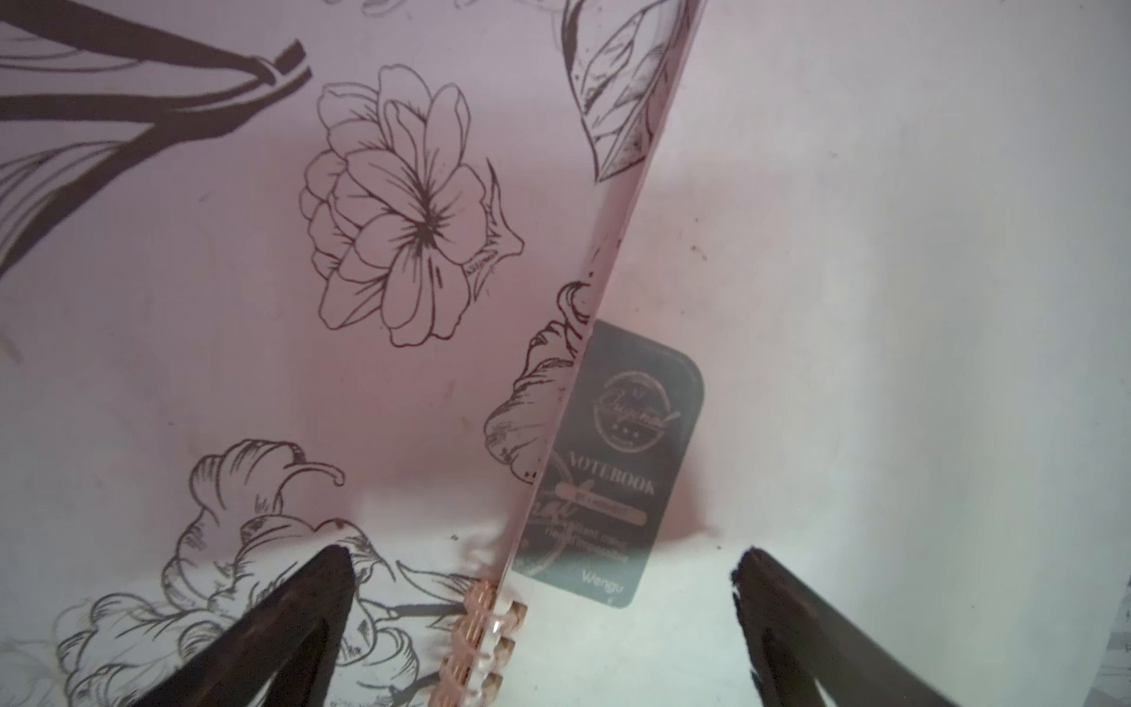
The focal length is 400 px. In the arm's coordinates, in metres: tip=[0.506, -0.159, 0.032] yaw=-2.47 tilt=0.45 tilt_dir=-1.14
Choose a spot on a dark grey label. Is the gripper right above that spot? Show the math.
Dark grey label: at (607, 482)
Going straight down, the gripper lands at: (544, 553)
Error right in the image ~ 0.016 m
Error up in the image ~ 0.018 m
Image right, in the arm's axes = (cos(yaw), sin(yaw)) = (cos(-2.47), sin(-2.47)) = (-0.783, -0.622)
Image up, in the arm's axes = (-sin(yaw), cos(yaw)) = (0.622, -0.783)
Move = error right * image right + error up * image up = 0.016 * (-0.783, -0.622) + 0.018 * (0.622, -0.783) = (-0.001, -0.024) m
Goal = tip + move = (0.506, -0.159) + (-0.001, -0.024) = (0.505, -0.183) m
Distance to move = sqrt((-0.001)**2 + (-0.024)**2) = 0.024 m
Lined up (within 0.02 m)? 0.024 >= 0.02, so no
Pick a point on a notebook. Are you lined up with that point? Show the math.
Notebook: at (316, 200)
Going straight down, the gripper lands at: (544, 553)
Error right in the image ~ -0.056 m
Error up in the image ~ 0.085 m
Image right, in the arm's axes = (cos(yaw), sin(yaw)) = (cos(-2.47), sin(-2.47)) = (-0.783, -0.622)
Image up, in the arm's axes = (-sin(yaw), cos(yaw)) = (0.622, -0.783)
Move = error right * image right + error up * image up = -0.056 * (-0.783, -0.622) + 0.085 * (0.622, -0.783) = (0.097, -0.032) m
Goal = tip + move = (0.506, -0.159) + (0.097, -0.032) = (0.603, -0.191) m
Distance to move = sqrt(0.097**2 + (-0.032)**2) = 0.102 m
Lined up (within 0.02 m)? 0.102 >= 0.02, so no
